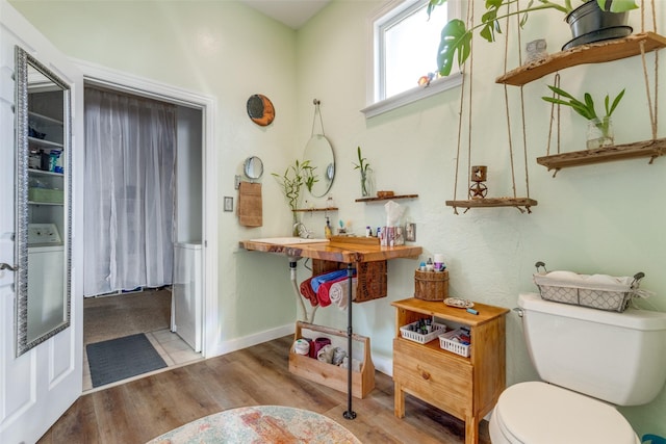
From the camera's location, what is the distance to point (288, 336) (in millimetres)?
2922

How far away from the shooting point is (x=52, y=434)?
156 cm

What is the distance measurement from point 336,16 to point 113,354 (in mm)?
3350

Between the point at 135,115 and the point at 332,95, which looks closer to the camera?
the point at 332,95

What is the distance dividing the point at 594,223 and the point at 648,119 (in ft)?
1.43

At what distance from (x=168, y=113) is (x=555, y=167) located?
13.1 ft

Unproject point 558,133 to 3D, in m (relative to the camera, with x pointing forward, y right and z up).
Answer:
(1.42, 1.04, 0.41)

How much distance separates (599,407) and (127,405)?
2288 millimetres

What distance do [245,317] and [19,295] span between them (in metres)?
1.50

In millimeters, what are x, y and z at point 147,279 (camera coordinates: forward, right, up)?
(3615, -2179, -671)

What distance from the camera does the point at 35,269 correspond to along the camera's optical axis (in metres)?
1.61

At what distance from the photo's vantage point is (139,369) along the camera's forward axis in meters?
2.26

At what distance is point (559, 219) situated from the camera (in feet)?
4.67

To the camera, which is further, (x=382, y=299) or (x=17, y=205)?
(x=382, y=299)

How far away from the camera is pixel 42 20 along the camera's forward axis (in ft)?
5.90

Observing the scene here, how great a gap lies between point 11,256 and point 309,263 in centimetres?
189

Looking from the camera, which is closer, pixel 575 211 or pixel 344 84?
pixel 575 211

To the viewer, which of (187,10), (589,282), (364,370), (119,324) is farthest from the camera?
(119,324)

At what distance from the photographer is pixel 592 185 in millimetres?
1332

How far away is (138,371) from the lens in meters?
2.22

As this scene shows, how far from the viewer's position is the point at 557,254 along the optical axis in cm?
143

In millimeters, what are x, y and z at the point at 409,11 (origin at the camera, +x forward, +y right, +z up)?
(2104, 522, 1435)

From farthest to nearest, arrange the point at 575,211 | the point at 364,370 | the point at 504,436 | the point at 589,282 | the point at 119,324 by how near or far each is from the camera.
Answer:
the point at 119,324 > the point at 364,370 > the point at 575,211 > the point at 589,282 > the point at 504,436
